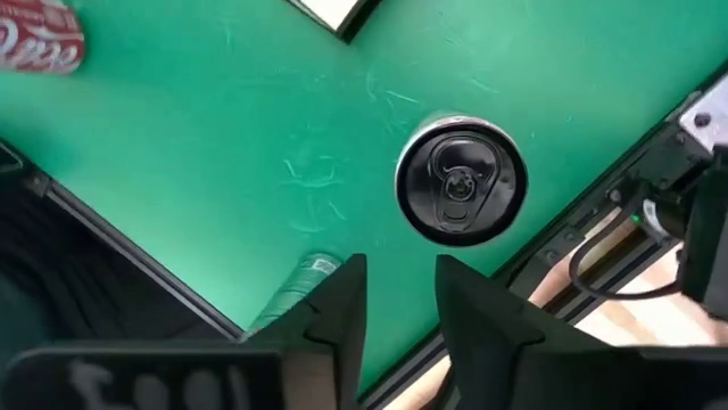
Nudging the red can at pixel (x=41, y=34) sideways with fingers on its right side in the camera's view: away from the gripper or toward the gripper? away from the gripper
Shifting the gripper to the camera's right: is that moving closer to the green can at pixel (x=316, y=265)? no
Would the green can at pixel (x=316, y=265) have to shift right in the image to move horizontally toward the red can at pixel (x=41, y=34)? no
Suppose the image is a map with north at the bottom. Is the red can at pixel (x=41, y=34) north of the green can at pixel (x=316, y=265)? no
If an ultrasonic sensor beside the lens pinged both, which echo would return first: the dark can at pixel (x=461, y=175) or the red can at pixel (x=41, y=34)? the dark can
